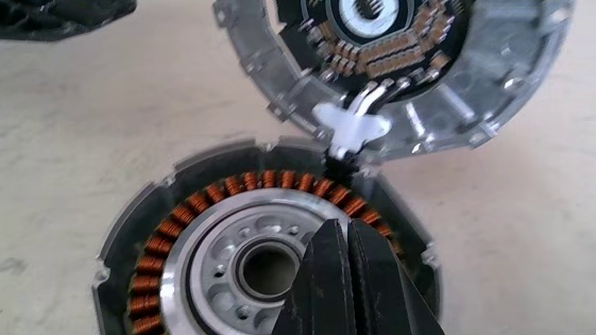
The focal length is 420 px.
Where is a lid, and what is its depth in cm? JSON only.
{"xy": [442, 12], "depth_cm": 10.3}
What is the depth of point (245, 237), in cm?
11.7
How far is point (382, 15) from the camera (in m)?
0.11
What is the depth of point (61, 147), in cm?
17.1
